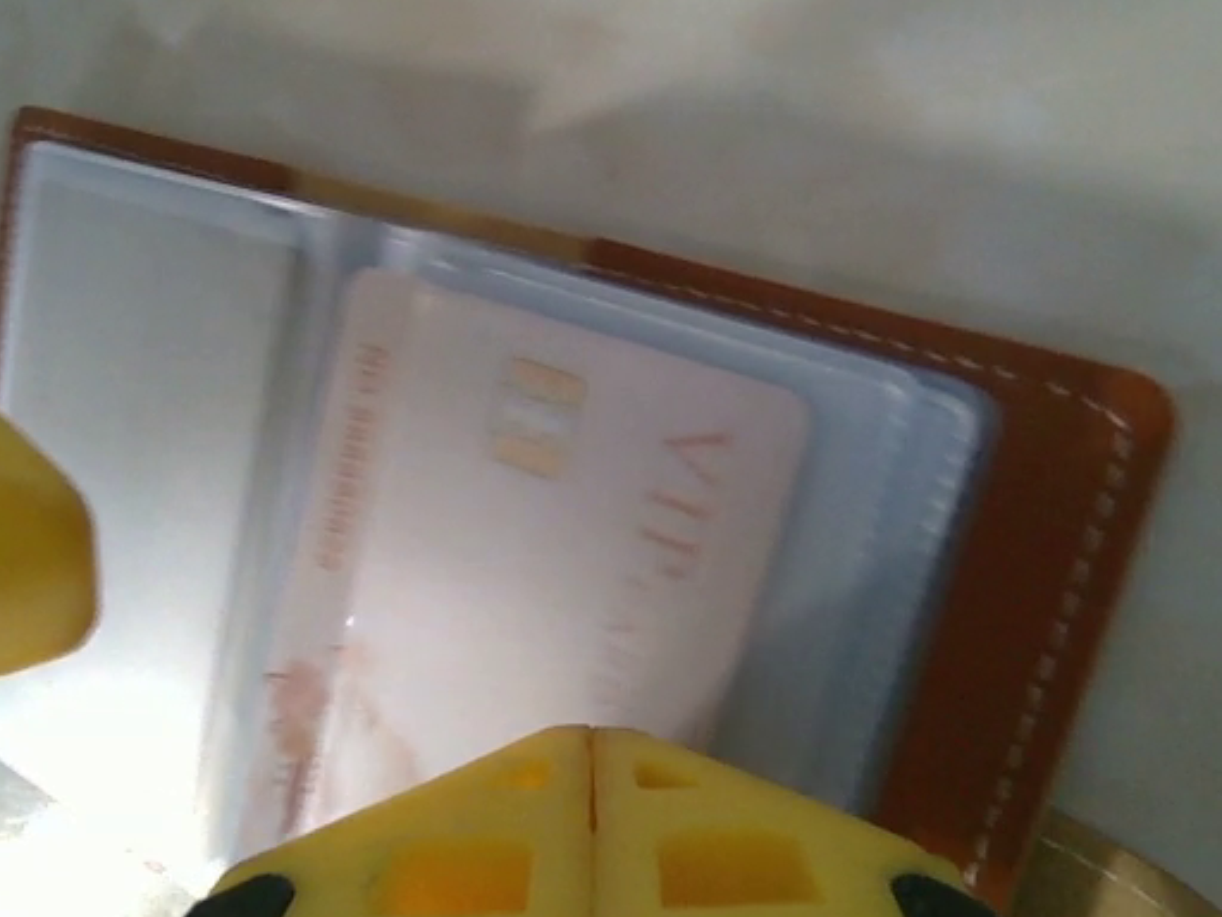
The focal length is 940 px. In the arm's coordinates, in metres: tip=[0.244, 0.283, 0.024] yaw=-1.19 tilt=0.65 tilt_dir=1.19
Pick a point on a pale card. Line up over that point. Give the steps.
Pale card: at (538, 533)
Going straight down, the gripper lands at: (647, 735)
Error right in the picture ≈ -0.007 m
Error up in the picture ≈ 0.023 m
Picture right, in the arm's axes = (cos(yaw), sin(yaw)) = (cos(-1.19), sin(-1.19)) = (0.372, -0.928)
Picture up, in the arm's axes = (-sin(yaw), cos(yaw)) = (0.928, 0.372)
Move = error right · picture right + error up · picture up = -0.007 · (0.372, -0.928) + 0.023 · (0.928, 0.372) = (0.019, 0.015) m
New position = tip + move = (0.244, 0.283) + (0.019, 0.015) = (0.263, 0.298) m
Distance to move = √(0.019² + 0.015²) = 0.024 m
Already lined up (within 0.02 m)? 0.024 ≥ 0.02, so no
